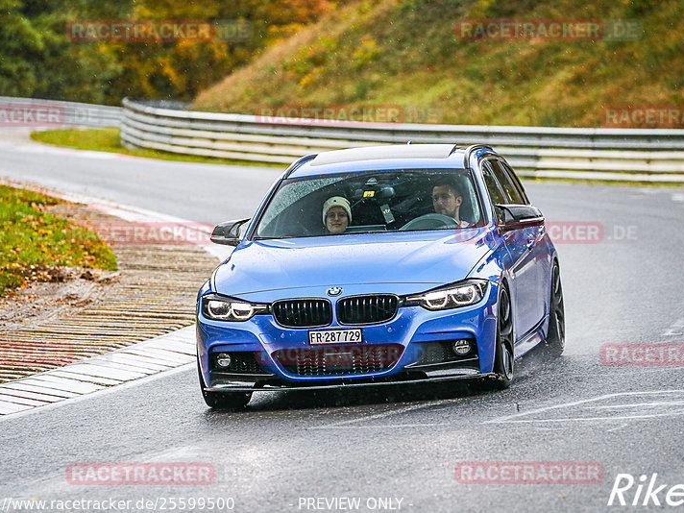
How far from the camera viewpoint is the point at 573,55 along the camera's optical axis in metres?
76.2

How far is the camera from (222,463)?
1378cm

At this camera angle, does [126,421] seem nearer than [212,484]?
No

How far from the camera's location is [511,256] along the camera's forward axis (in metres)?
18.0

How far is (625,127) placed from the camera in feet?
207

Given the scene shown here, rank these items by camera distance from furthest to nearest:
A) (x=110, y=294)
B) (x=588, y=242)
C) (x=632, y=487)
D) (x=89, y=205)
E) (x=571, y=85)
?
(x=571, y=85)
(x=89, y=205)
(x=588, y=242)
(x=110, y=294)
(x=632, y=487)

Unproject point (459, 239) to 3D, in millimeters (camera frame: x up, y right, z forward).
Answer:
(113, 788, 17482)

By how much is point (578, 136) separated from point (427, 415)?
37658 mm

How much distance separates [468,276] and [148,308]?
373 inches

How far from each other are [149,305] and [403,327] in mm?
10069

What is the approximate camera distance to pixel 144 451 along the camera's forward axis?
48.5ft

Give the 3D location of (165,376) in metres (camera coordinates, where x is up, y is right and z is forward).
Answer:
(-0.90, -1.33, 19.77)

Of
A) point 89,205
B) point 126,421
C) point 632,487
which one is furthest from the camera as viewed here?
point 89,205

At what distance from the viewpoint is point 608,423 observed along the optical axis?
14808 mm

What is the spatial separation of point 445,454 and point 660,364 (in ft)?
17.5

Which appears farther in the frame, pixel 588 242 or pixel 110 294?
pixel 588 242

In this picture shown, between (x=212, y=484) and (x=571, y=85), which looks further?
(x=571, y=85)

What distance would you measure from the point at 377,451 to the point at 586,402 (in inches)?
104

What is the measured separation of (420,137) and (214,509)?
1792 inches

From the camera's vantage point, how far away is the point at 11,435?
16.1m

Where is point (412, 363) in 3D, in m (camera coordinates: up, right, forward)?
(-0.65, 0.43, 15.89)

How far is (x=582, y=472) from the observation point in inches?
497

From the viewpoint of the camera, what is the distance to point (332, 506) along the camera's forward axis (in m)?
11.8
